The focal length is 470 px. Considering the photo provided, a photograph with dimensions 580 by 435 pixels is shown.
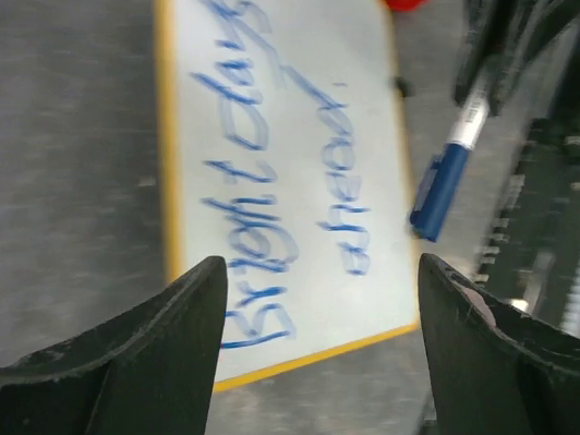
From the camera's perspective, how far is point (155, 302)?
107 mm

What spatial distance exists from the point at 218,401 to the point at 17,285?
21.3 centimetres

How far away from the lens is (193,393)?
110 millimetres

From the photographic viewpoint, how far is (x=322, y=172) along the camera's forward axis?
0.379m

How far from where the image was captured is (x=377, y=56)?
1.564 feet

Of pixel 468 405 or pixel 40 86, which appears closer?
pixel 468 405

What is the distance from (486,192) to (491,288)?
10.7 cm

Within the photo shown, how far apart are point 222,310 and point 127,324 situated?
0.155ft

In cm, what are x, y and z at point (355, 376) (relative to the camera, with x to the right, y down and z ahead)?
(6.7, 16.0, 47.3)

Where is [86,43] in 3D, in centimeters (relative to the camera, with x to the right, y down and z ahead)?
(-20.4, -17.6, 48.6)

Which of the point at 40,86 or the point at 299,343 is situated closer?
the point at 299,343

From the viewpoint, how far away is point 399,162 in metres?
0.476

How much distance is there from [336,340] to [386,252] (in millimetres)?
110

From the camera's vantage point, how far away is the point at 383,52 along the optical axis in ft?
1.595

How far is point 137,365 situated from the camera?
7.9 cm

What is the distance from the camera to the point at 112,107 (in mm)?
481
